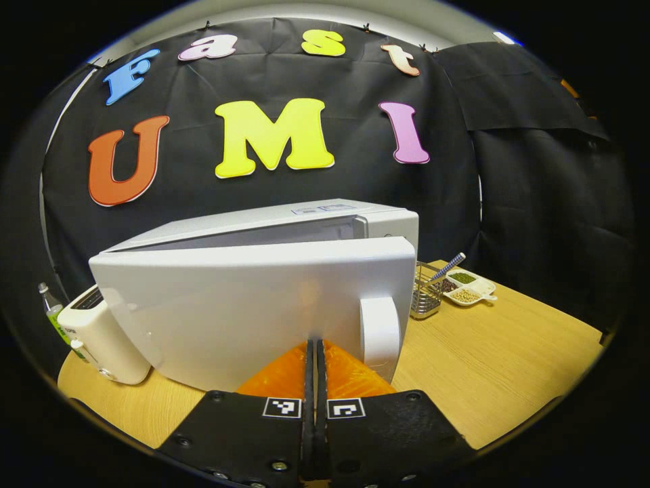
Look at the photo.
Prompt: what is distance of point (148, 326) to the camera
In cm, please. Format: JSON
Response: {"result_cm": 13.5}

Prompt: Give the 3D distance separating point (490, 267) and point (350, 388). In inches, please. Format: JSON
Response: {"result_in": 39.1}

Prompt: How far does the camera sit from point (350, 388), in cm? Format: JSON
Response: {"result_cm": 8.1}

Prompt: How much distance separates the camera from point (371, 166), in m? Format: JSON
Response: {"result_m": 0.634}

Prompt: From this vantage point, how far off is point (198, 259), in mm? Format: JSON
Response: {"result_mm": 120}

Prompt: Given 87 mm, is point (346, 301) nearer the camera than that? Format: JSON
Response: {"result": false}

